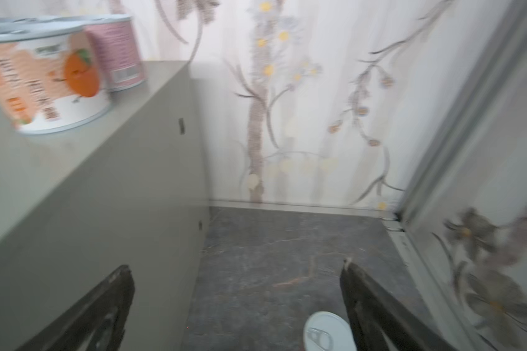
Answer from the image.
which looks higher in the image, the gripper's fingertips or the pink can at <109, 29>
The pink can at <109, 29>.
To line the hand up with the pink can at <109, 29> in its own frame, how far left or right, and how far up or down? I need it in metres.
Left 0.121 metres, up 0.100 metres.
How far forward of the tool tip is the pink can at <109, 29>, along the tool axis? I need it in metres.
0.175 metres.
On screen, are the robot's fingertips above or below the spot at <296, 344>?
Above.
